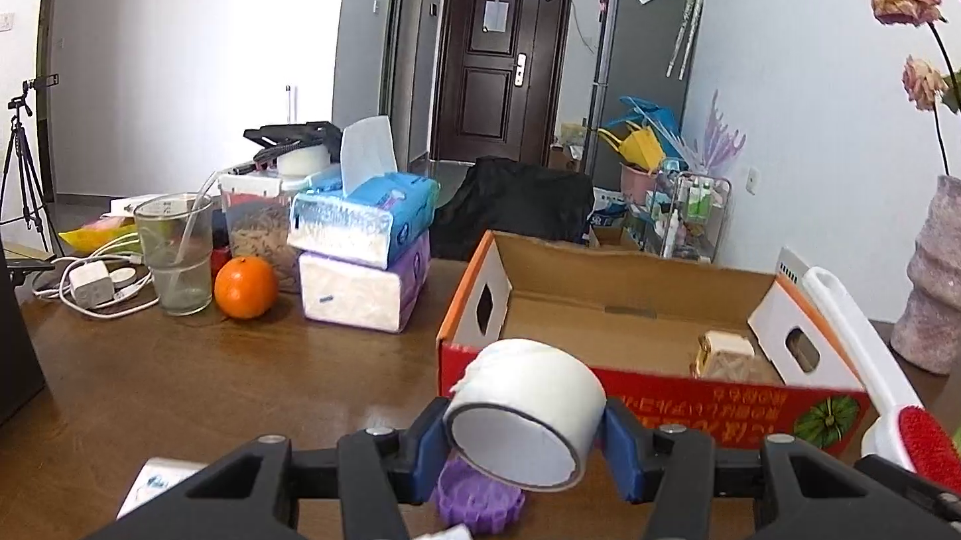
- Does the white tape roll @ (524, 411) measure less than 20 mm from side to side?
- No.
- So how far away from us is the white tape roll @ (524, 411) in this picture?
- Roughly 118 mm.
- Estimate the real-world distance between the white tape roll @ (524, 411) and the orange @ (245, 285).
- Roughly 374 mm.
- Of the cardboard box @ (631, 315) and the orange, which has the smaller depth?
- The orange.
